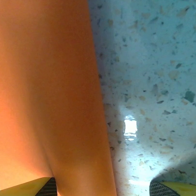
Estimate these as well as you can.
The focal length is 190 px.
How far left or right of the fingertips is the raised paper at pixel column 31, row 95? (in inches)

I'd say 1.2in left.

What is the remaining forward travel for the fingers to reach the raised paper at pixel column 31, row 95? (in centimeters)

0.6cm in the pointing direction.

